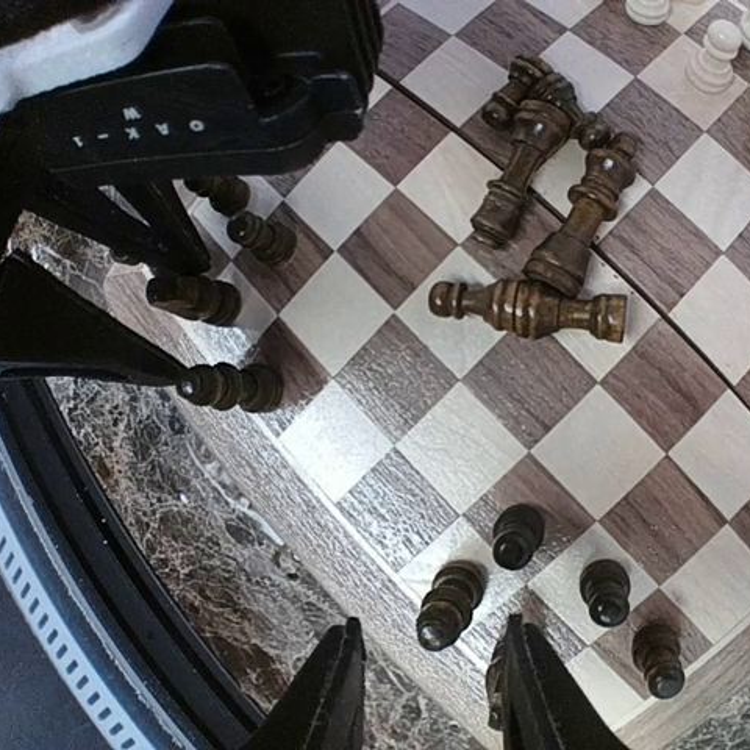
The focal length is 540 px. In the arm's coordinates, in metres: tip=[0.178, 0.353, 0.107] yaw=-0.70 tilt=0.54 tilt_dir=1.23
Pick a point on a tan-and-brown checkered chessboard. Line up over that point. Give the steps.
Tan-and-brown checkered chessboard: at (461, 450)
Where the gripper would land: (479, 553)
Offset right in the picture ≈ -0.006 m
Offset up in the picture ≈ 0.033 m
Picture right, in the arm's axes = (cos(yaw), sin(yaw)) = (cos(-0.70), sin(-0.70)) = (0.765, -0.644)
Picture up, in the arm's axes = (-sin(yaw), cos(yaw)) = (0.644, 0.765)
Move = offset right · picture right + offset up · picture up = -0.006 · (0.765, -0.644) + 0.033 · (0.644, 0.765) = (0.017, 0.029) m
Goal = tip + move = (0.178, 0.353) + (0.017, 0.029) = (0.195, 0.382) m
Length of the move = √(0.017² + 0.029²) = 0.034 m
Lined up before moving (within 0.02 m)? 0.034 ≥ 0.02, so no
